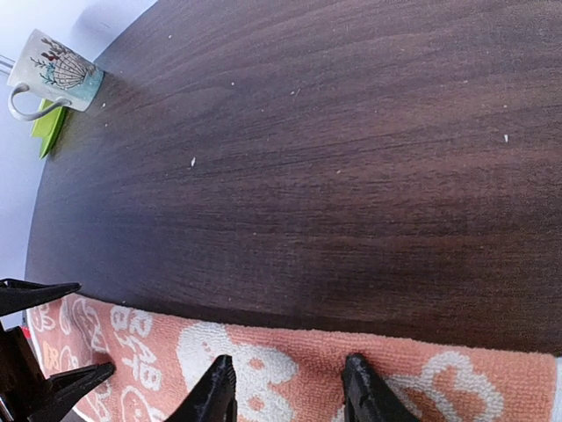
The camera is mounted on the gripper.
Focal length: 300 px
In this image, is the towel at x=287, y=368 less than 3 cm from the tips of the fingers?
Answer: Yep.
